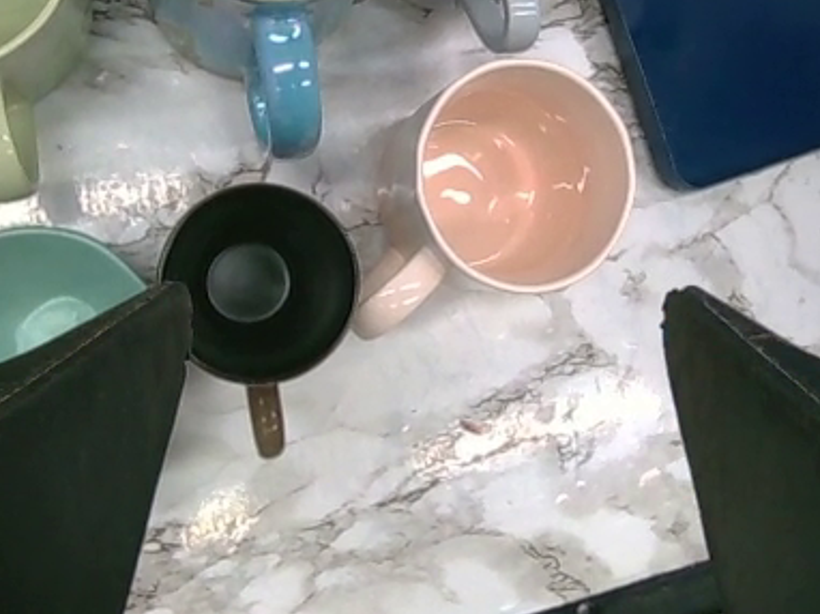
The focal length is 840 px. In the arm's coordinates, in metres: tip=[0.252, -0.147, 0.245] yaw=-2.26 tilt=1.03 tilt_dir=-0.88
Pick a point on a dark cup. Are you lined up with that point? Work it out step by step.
Dark cup: pixel (267, 265)
Going straight down, the gripper lands at: (291, 309)
Gap right in the picture ≈ -0.008 m
Gap up in the picture ≈ 0.019 m
Picture right, in the arm's axes = (cos(yaw), sin(yaw)) = (cos(-2.26), sin(-2.26)) = (-0.636, -0.772)
Picture up, in the arm's axes = (-sin(yaw), cos(yaw)) = (0.772, -0.636)
Move = gap right × picture right + gap up × picture up = -0.008 × (-0.636, -0.772) + 0.019 × (0.772, -0.636) = (0.020, -0.006) m
New position = tip + move = (0.252, -0.147) + (0.020, -0.006) = (0.272, -0.153) m
Length of the move = √(0.020² + (-0.006)²) = 0.021 m
Lined up (within 0.02 m)? 0.021 ≥ 0.02, so no
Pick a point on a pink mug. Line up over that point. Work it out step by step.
Pink mug: pixel (509, 174)
Going straight down, the gripper lands at: (291, 309)
Gap right in the picture ≈ 0.103 m
Gap up in the picture ≈ 0.063 m
Picture right, in the arm's axes = (cos(yaw), sin(yaw)) = (cos(-2.26), sin(-2.26)) = (-0.636, -0.772)
Picture up, in the arm's axes = (-sin(yaw), cos(yaw)) = (0.772, -0.636)
Move = gap right × picture right + gap up × picture up = 0.103 × (-0.636, -0.772) + 0.063 × (0.772, -0.636) = (-0.017, -0.120) m
New position = tip + move = (0.252, -0.147) + (-0.017, -0.120) = (0.235, -0.267) m
Length of the move = √((-0.017)² + (-0.120)²) = 0.121 m
Lined up before moving (within 0.02 m)? 0.121 ≥ 0.02, so no
